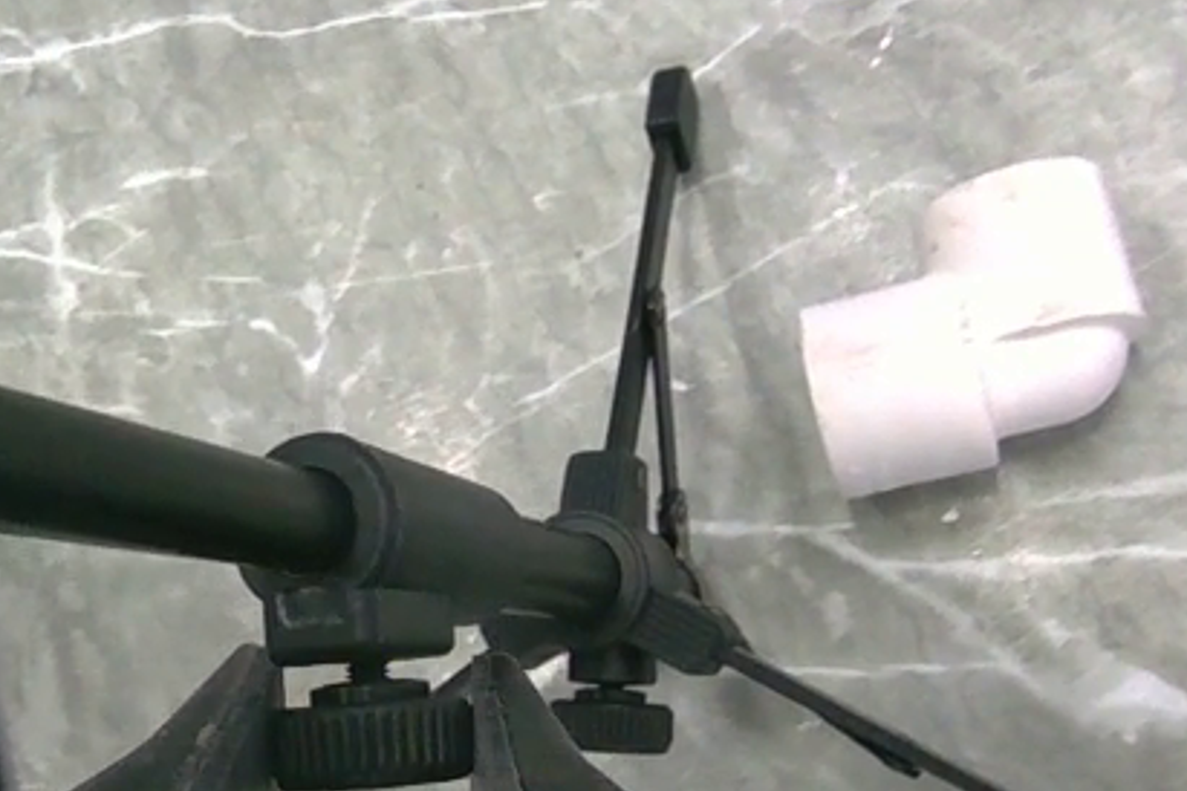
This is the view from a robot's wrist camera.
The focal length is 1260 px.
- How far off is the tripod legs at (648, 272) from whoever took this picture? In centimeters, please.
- The tripod legs at (648, 272) sits about 26.7 cm away.
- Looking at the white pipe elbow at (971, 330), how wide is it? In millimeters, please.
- Just about 56 mm.
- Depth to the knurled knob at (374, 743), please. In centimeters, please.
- About 12.5 cm.
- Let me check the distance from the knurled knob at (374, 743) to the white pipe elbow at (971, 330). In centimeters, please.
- approx 14.8 cm
